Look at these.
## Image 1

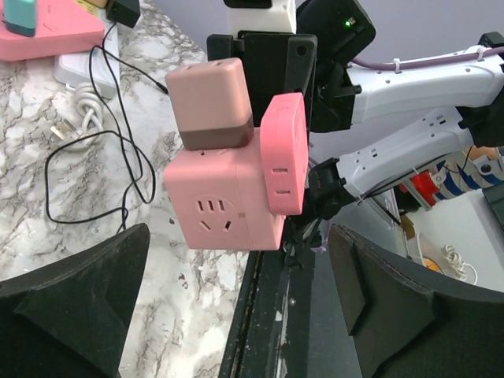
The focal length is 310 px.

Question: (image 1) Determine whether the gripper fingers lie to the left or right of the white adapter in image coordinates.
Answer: Right.

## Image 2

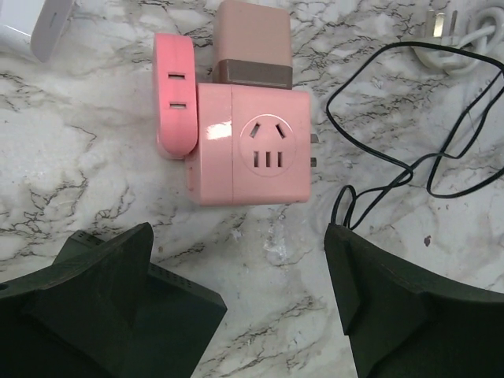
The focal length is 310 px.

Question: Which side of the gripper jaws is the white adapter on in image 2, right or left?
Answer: Left.

